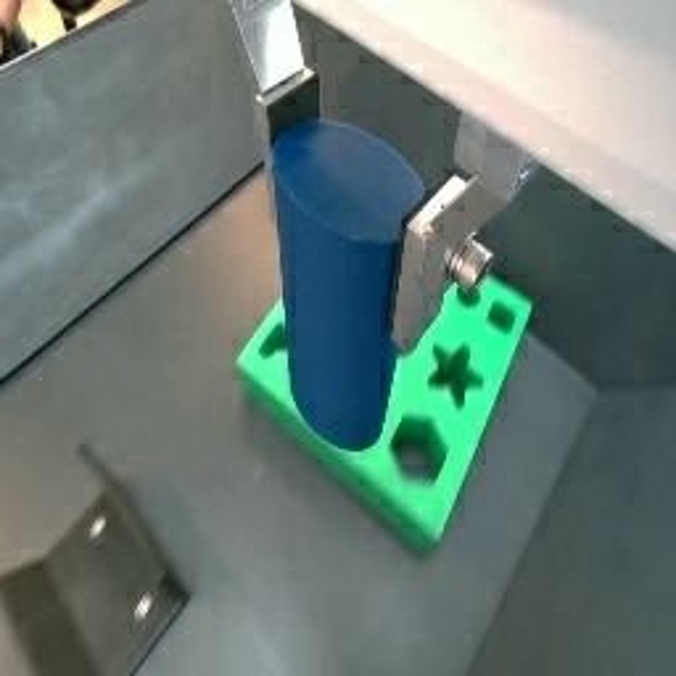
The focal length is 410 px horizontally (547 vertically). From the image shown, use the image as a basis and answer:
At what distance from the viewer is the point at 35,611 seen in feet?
1.128

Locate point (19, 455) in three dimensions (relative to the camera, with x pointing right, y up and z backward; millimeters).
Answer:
(-322, -92, -423)

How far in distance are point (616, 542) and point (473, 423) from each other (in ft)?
0.435

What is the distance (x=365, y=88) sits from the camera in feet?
1.724

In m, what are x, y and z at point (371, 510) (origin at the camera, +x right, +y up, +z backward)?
(0.040, -0.128, -0.405)

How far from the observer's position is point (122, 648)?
0.347m

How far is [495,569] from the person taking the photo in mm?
383

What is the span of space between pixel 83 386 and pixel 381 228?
453mm

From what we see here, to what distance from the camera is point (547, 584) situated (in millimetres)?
354

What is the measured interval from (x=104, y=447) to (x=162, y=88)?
0.353m

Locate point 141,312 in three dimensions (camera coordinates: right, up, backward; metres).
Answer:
(-0.231, 0.023, -0.502)

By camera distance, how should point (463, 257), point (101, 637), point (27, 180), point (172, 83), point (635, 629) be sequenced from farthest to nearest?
point (172, 83) > point (27, 180) > point (101, 637) > point (635, 629) > point (463, 257)

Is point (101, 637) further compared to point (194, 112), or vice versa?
point (194, 112)

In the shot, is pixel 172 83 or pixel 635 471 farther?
pixel 172 83

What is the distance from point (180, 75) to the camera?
55.4 centimetres

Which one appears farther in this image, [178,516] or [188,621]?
[178,516]

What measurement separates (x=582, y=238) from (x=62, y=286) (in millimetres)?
582

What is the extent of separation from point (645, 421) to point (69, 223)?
2.123ft

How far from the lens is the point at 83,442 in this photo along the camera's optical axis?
430 millimetres

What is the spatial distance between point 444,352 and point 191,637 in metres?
0.311

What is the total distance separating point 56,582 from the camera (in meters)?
0.368

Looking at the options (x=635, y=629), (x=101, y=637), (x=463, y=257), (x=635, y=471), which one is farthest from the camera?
(x=635, y=471)

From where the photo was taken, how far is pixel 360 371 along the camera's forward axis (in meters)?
0.158
